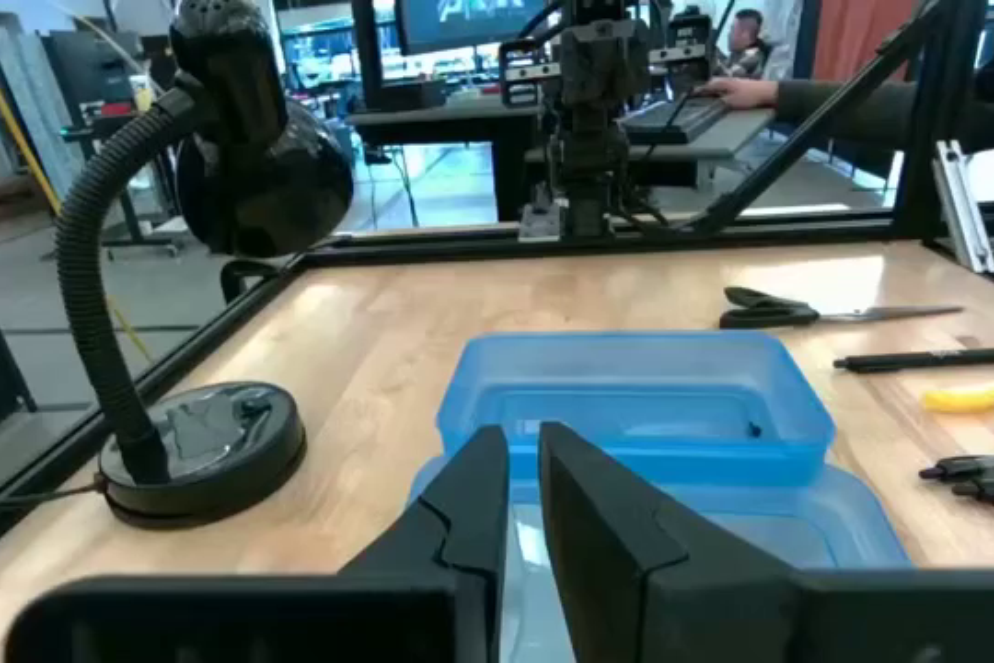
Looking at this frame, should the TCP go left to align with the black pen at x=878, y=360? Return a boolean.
False

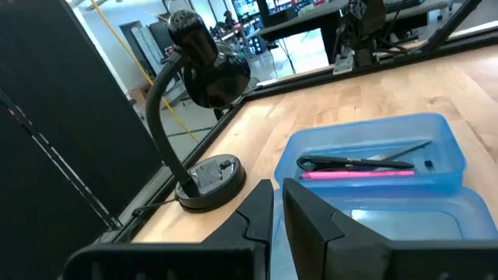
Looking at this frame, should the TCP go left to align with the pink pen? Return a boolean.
False

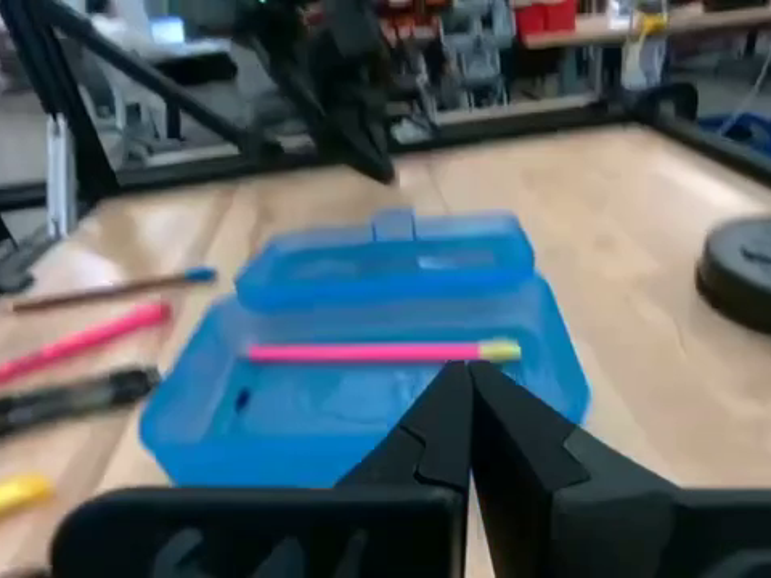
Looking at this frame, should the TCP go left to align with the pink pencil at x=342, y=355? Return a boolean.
True

